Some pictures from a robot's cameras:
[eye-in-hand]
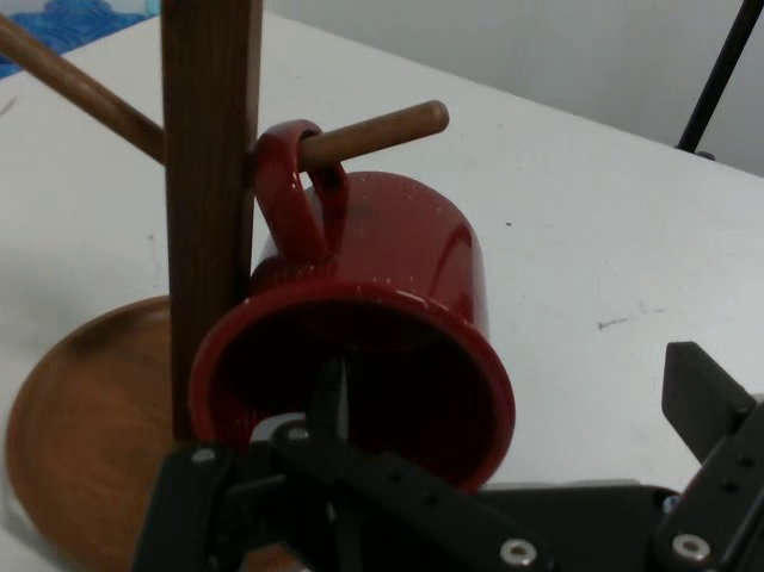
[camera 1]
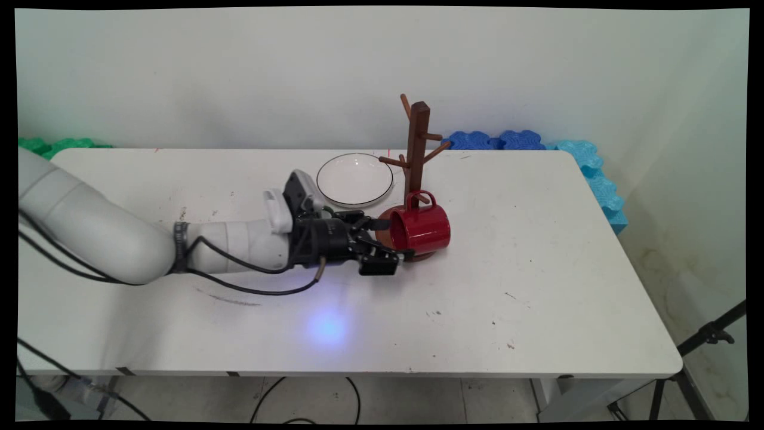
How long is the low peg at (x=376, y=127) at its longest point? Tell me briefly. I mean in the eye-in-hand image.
It's 4.5 centimeters long.
